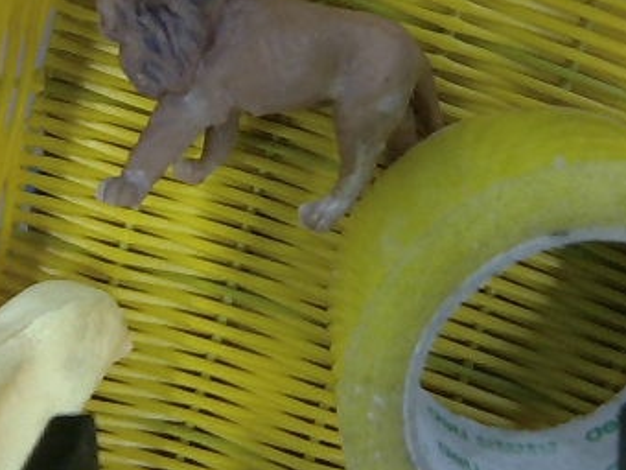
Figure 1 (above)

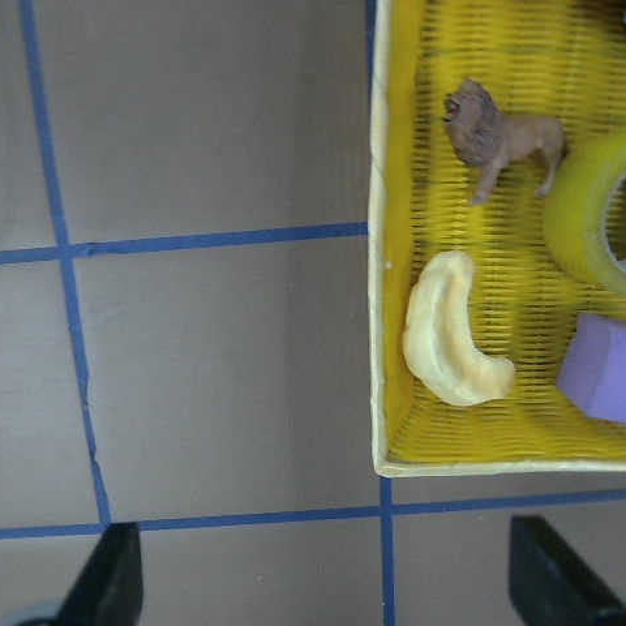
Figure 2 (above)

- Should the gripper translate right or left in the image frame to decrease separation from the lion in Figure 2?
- Right
